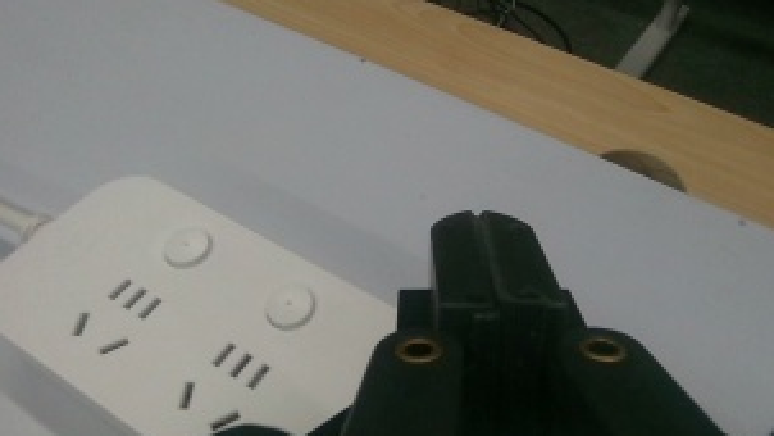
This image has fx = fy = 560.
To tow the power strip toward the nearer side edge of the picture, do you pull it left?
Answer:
yes
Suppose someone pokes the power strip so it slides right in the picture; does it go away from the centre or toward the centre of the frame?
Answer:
toward the centre
